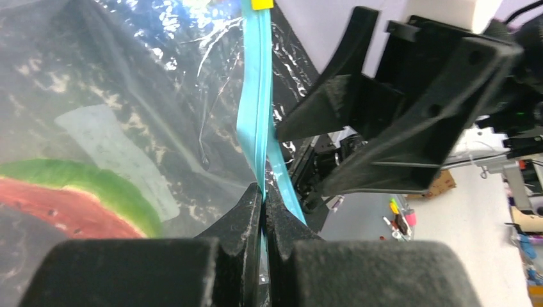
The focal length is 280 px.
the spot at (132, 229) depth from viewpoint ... 0.311 m
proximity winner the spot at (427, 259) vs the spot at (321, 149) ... the spot at (427, 259)
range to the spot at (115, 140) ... 0.319 m
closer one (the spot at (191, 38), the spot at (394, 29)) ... the spot at (394, 29)
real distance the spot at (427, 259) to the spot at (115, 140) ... 0.348 m
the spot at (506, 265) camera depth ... 2.158 m
